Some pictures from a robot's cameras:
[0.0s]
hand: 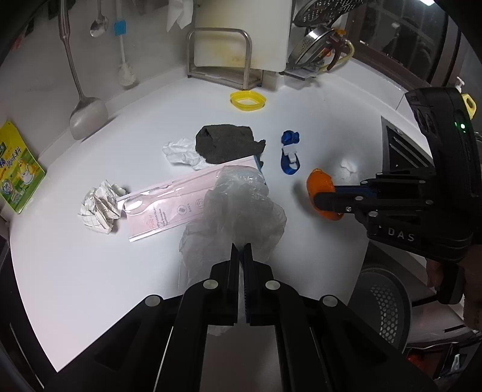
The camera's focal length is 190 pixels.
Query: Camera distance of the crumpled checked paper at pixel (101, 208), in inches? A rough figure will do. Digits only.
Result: 7
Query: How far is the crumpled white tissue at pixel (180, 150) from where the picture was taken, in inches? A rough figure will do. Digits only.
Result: 10
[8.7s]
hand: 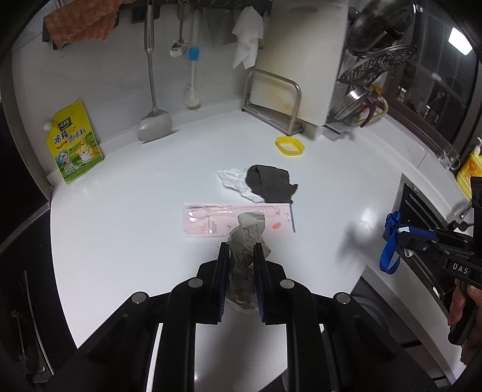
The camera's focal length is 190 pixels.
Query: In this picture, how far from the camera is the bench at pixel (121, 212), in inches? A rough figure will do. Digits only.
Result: 11
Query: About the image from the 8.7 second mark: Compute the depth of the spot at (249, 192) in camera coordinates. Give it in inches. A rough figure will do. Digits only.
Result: 13
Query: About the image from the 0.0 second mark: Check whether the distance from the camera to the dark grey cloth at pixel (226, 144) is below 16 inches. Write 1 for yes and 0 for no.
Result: 1
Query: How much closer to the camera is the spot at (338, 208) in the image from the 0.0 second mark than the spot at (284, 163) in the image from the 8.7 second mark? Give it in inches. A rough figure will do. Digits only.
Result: 11
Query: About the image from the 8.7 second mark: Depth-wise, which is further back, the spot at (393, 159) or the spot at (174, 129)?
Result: spot at (393, 159)
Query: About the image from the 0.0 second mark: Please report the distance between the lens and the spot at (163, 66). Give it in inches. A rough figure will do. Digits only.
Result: 15
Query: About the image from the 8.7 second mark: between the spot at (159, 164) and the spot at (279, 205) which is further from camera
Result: spot at (159, 164)
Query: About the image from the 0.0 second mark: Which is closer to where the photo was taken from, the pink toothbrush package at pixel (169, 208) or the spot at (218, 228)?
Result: spot at (218, 228)
